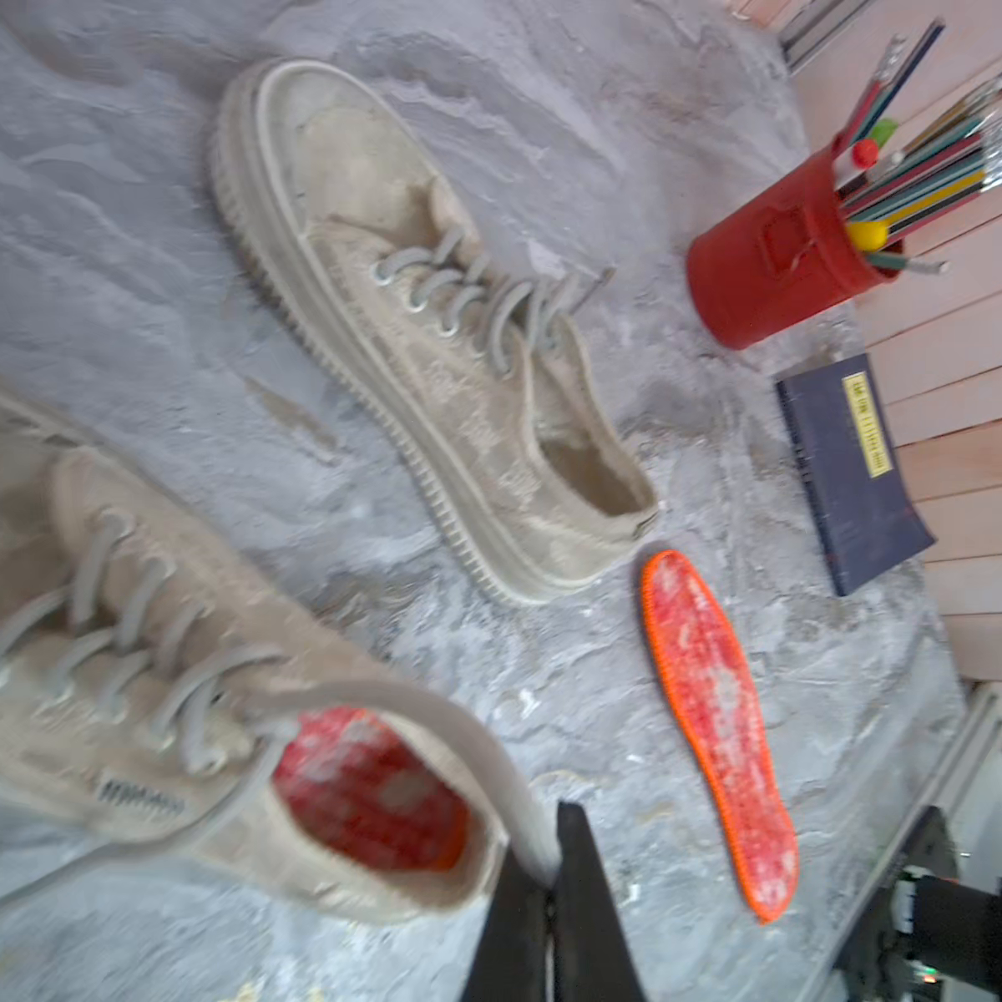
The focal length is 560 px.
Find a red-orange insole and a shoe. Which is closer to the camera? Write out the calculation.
Red-orange insole: pixel (695, 645), depth ≈ 35.8 cm
Shoe: pixel (456, 349), depth ≈ 22.8 cm
Compare the depths: 22.8 < 35.8
Answer: shoe
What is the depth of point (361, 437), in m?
0.261
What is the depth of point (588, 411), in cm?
24.5
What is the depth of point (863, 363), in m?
0.529
